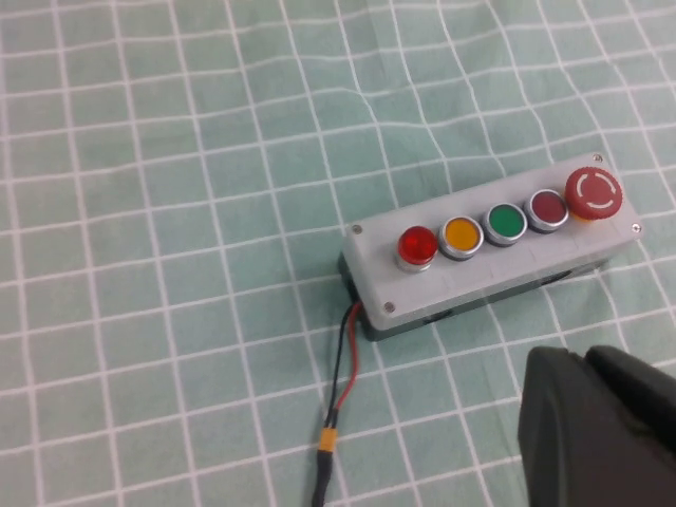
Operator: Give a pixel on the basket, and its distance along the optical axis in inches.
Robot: basket not visible
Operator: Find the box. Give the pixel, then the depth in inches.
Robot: <496, 269>, 16.8 inches
